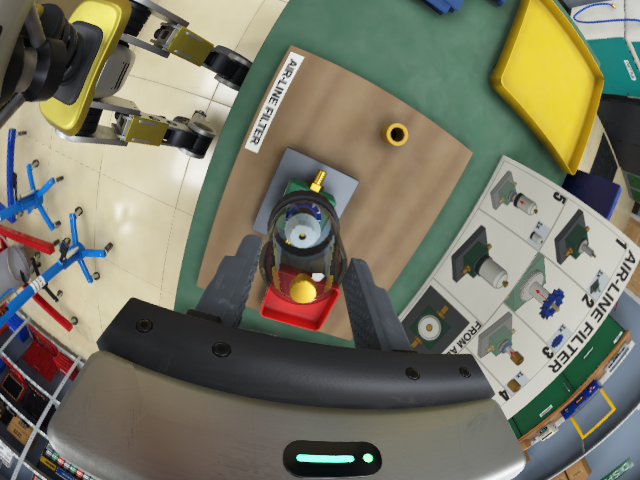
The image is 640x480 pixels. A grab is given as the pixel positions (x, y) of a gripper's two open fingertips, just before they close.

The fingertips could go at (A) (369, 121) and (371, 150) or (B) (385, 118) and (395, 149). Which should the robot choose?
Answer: B

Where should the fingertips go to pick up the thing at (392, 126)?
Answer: [[390, 151], [392, 116]]

